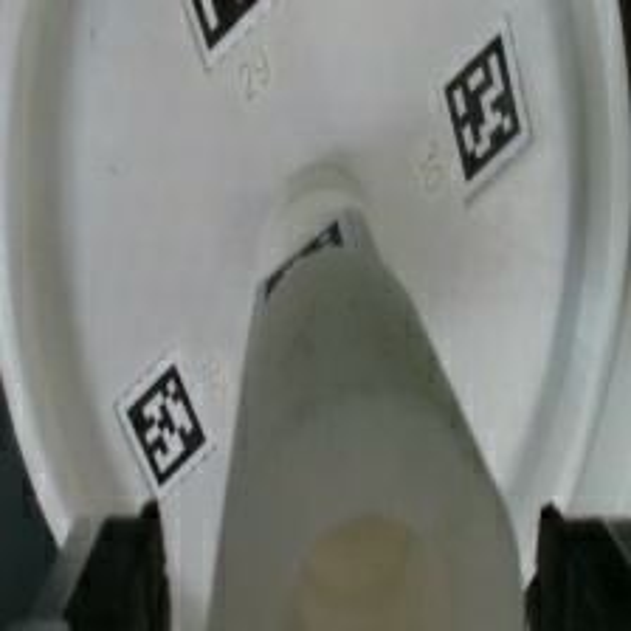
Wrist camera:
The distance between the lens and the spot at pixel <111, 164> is 14.2 cm.
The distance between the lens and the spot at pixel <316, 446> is 5.9 cm.
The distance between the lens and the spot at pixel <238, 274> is 15.1 cm.
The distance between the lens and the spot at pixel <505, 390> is 16.5 cm.
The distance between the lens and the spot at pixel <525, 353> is 16.3 cm.
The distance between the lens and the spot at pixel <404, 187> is 15.0 cm.
